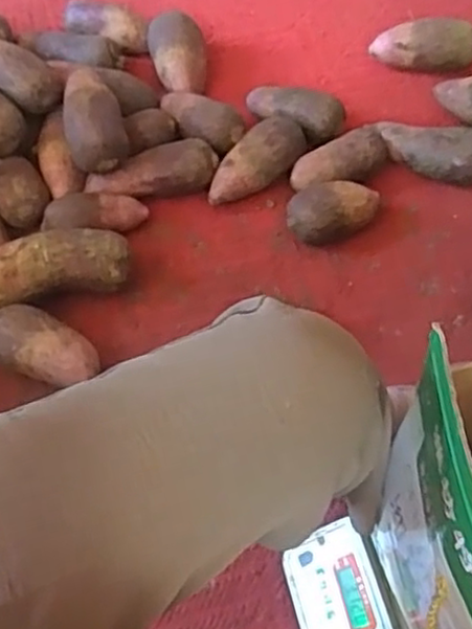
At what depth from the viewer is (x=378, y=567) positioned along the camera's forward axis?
630 mm

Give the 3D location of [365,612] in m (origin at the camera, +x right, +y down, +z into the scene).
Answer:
(0.118, 0.271, 0.642)

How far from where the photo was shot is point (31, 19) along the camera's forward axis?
113.1 centimetres

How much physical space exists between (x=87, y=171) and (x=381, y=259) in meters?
0.40

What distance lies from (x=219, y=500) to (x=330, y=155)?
2.239ft

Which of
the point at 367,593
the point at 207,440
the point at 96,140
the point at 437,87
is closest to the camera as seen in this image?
the point at 207,440

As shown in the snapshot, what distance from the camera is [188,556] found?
0.35 meters

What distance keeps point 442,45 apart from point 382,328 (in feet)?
1.52

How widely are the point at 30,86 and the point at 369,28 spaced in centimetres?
54.2

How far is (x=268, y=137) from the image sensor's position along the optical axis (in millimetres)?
917

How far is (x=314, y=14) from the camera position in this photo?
1140mm

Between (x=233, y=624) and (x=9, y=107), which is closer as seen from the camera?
(x=233, y=624)

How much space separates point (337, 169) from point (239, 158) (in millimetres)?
132

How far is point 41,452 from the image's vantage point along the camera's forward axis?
0.35m

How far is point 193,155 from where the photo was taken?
3.043ft

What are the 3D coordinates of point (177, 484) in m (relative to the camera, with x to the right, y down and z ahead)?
(-0.027, 0.080, 0.338)

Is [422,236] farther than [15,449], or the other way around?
[422,236]

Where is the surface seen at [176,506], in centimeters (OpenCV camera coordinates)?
(-2.8, 9.0, 34.0)

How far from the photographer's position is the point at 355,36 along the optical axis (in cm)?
111.2

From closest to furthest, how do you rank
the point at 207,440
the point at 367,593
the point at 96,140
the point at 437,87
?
1. the point at 207,440
2. the point at 367,593
3. the point at 96,140
4. the point at 437,87

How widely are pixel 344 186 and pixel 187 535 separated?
628 millimetres

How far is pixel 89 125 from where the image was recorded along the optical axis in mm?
881

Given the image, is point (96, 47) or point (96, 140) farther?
point (96, 47)
